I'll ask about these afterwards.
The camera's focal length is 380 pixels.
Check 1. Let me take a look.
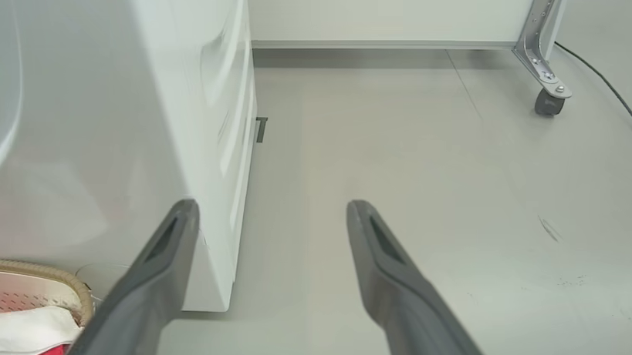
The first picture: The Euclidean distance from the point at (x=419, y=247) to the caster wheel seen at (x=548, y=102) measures 46.1 cm.
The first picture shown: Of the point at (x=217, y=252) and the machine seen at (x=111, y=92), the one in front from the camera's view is the machine seen at (x=111, y=92).
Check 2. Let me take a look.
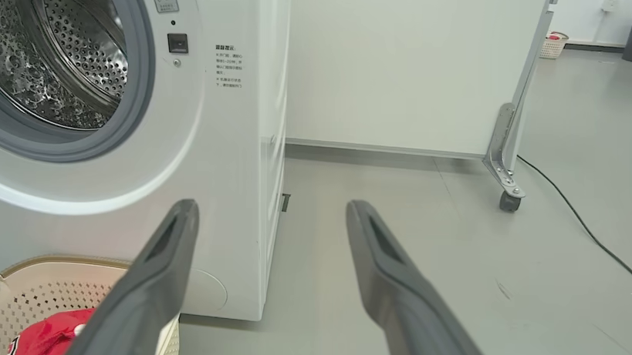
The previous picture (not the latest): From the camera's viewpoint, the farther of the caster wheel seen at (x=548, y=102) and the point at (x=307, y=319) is the caster wheel seen at (x=548, y=102).
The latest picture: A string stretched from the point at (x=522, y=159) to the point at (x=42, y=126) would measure 138.0 cm.
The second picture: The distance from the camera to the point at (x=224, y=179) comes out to 47.6 cm.
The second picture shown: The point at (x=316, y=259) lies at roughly 82.4 cm from the camera.
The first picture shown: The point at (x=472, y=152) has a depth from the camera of 75.5 cm.
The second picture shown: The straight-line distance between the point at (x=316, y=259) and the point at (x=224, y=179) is 40.7 cm.
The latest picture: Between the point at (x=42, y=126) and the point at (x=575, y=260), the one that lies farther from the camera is the point at (x=575, y=260).
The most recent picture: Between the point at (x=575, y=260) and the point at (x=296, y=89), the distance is 78.8 cm.
